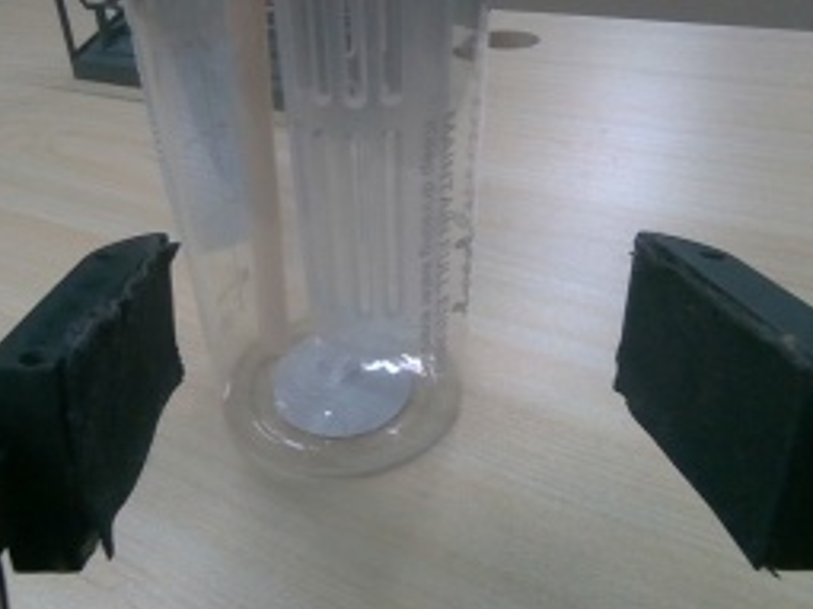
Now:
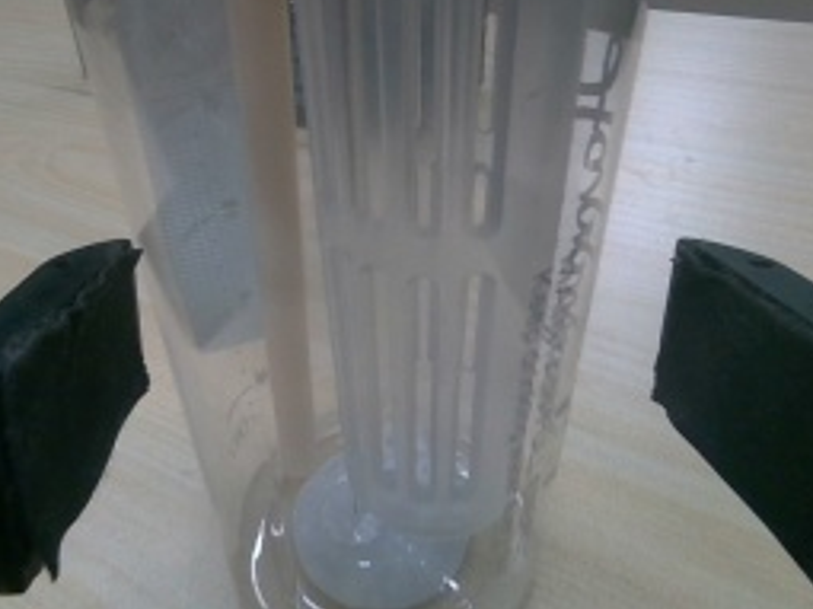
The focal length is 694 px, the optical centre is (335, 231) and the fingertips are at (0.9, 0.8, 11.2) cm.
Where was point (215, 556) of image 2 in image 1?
[213, 407]
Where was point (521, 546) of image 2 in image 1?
[437, 364]
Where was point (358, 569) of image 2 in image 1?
[324, 414]
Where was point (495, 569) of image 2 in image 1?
[428, 409]
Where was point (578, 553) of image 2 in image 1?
[498, 399]
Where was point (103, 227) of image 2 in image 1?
[105, 196]
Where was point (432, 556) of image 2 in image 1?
[380, 398]
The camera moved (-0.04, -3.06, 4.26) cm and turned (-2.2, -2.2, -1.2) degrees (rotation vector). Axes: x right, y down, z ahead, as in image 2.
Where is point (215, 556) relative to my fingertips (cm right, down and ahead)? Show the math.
Match in image 1: (213, 407)
Lens distortion: small
Without the rotation = (213, 407) rotated by (2.2, 2.2, 1.2) degrees = (238, 376)
Shift in y = 376 − 556 = -180 px
Pixels from centre = 376 − 231 = 145 px
Depth = (focal length × move down − pixels from centre × move ahead) ÷ shift = (694 × (-3.06) − 145 × 4.26) ÷ (-180) = (-2123.64 − 617.7) ÷ (-180) = -2741.34 ÷ (-180) = 15.2 cm
Right of the camera = (x − centre x) × depth ÷ focal length = (215 − 335) × 15.2 ÷ 694 = -2.6 cm
Down from the camera = (y − centre y) × depth ÷ focal length = (556 − 231) × 15.2 ÷ 694 = 7.1 cm
From the fingertips = (right, down, depth) − fingertips = (-2.6, 7.1, 15.2) − (0.9, 0.8, 11.2) = (-3.5, 6.3, 4.0) cm
Would the fingertips close on that exact spot? no
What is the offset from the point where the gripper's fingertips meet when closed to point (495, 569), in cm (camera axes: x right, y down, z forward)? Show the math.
Match in image 1: (428, 409)
Lens distortion: small
Without the rotation = (428, 409) rotated by (2.2, 2.2, 1.2) degrees = (451, 384)
Shift in y = 384 − 569 = -185 px
Pixels from centre = 384 − 231 = 153 px
Depth = (focal length × move down − pixels from centre × move ahead) ÷ shift = (694 × (-3.06) − 153 × 4.26) ÷ (-185) = (-2123.64 − 651.78) ÷ (-185) = -2775.42 ÷ (-185) = 15.0 cm
Right of the camera = (x − centre x) × depth ÷ focal length = (495 − 335) × 15.0 ÷ 694 = 3.5 cm
Down from the camera = (y − centre y) × depth ÷ focal length = (569 − 231) × 15.0 ÷ 694 = 7.3 cm
From the fingertips = (right, down, depth) − fingertips = (3.5, 7.3, 15.0) − (0.9, 0.8, 11.2) = (2.6, 6.5, 3.8) cm
Would the fingertips close on that exact spot? no
